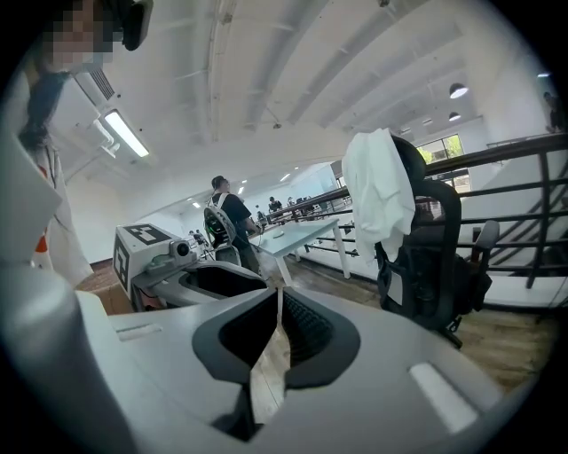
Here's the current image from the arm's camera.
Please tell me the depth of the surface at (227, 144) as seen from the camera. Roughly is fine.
Approximately 3.2 m.

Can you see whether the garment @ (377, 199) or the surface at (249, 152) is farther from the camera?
It's the surface at (249, 152).

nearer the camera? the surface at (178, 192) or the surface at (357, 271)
The surface at (357, 271) is closest.

